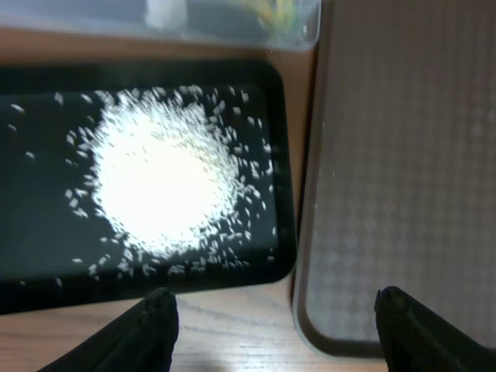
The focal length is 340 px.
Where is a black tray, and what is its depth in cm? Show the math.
Pixel: (16, 234)
Endpoints: (110, 63), (119, 299)
Apparent span = √((119 - 110)² + (299 - 63)²) = 236 px
True span ≈ 20.1 cm
Distance = focal length · true span / apparent span = 340 · 20.1 / 236 = 29.0 cm
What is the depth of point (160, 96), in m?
0.302
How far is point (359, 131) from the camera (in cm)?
32.5
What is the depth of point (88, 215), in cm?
28.8
